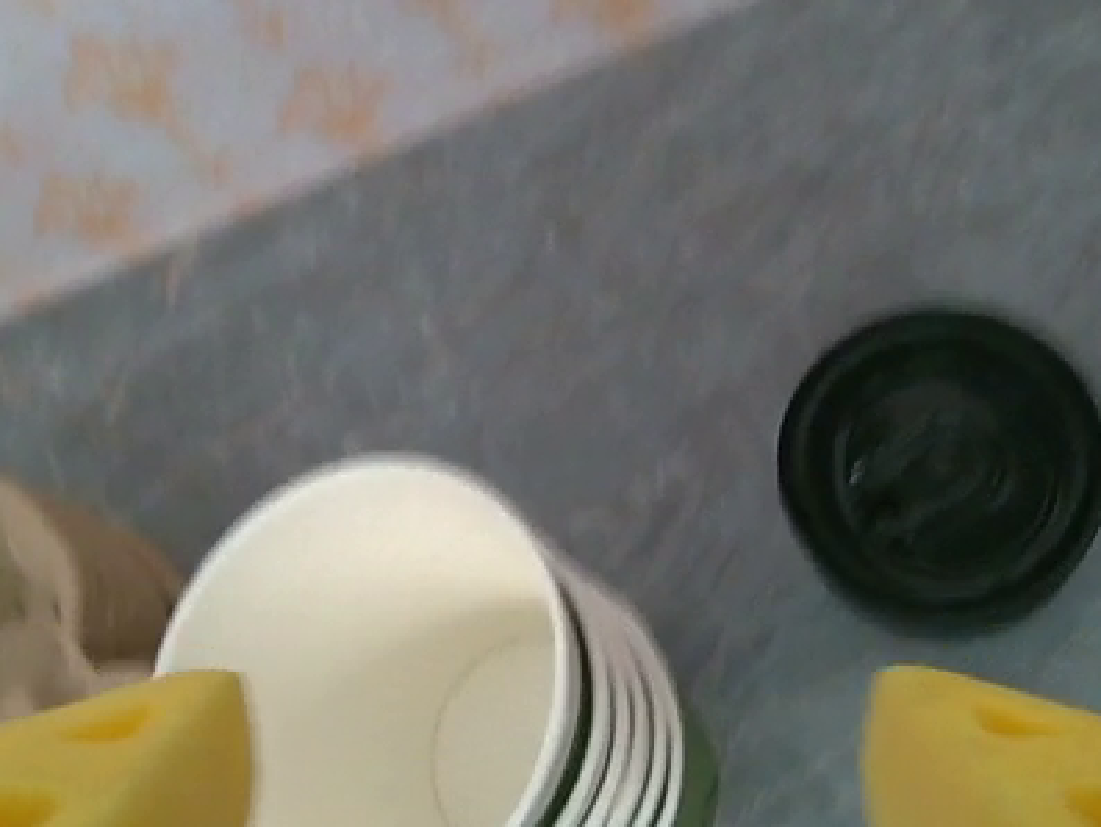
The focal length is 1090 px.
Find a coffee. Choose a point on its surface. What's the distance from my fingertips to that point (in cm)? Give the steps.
Where the fingertips would meet: at (559, 715), depth ≈ 9.3 cm
Coffee: at (944, 464), depth ≈ 32.7 cm
Ahead = object depth - fingertip depth = 32.7 - 9.3 = 23.4 cm
Right of the fingertips ≈ 11.7 cm
Down from the fingertips ≈ 1.2 cm
Straight-line distance = √(ahead² + right² + down²) = √(23.4² + 11.7² + 1.2²) = 26.2 cm
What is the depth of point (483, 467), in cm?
43.7
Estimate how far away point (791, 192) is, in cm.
44.8
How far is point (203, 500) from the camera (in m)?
0.478
